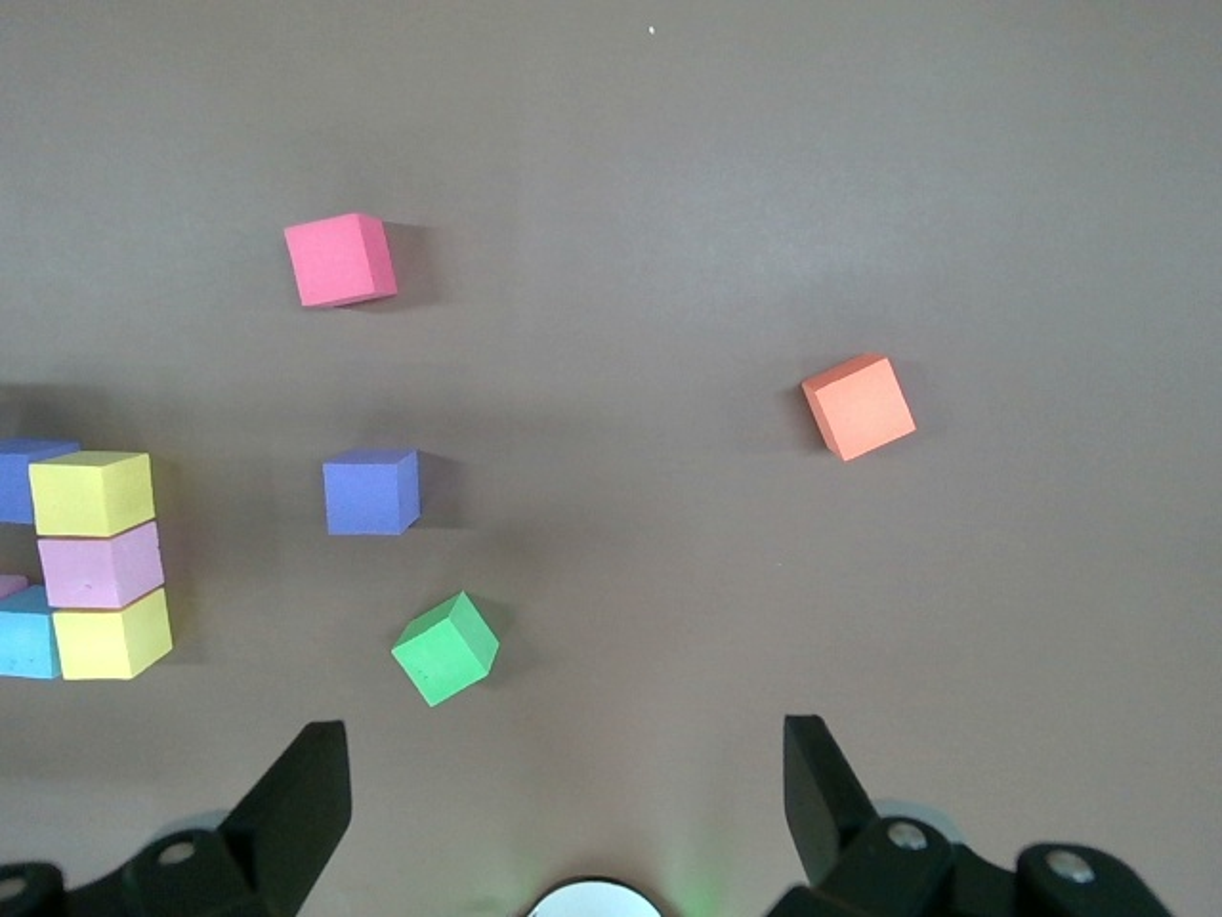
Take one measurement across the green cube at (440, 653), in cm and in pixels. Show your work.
Real size ≈ 7.9 cm
Opposite edges: (408, 675), (486, 623)
Size in pixels = √((486 - 408)² + (675 - 623)²) = 94 px
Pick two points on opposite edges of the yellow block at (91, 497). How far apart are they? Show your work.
Real size ≈ 7.2 cm
Opposite edges: (91, 451), (91, 535)
Size in pixels = 535 - 451 = 84 px
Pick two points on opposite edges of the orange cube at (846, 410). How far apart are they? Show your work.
Real size ≈ 6.6 cm
Opposite edges: (817, 424), (899, 388)
Size in pixels = √((899 - 817)² + (424 - 388)²) = 90 px
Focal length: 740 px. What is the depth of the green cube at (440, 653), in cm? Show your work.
Distance = focal length · real size / size in pixels = 740 · 7.9 / 94 = 62.2 cm
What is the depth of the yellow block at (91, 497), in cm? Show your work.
Distance = focal length · real size / size in pixels = 740 · 7.2 / 84 = 63.4 cm
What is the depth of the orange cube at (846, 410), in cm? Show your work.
Distance = focal length · real size / size in pixels = 740 · 6.6 / 90 = 54.3 cm
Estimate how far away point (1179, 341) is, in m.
0.61
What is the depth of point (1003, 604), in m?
0.66
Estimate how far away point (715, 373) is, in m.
0.62
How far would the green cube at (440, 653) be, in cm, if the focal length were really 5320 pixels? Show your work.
Distance = focal length · real size / size in pixels = 5320 · 7.9 / 94 = 447.1 cm
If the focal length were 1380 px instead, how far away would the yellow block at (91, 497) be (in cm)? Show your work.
Distance = focal length · real size / size in pixels = 1380 · 7.2 / 84 = 118.3 cm
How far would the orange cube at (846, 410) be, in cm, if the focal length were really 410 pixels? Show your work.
Distance = focal length · real size / size in pixels = 410 · 6.6 / 90 = 30.1 cm
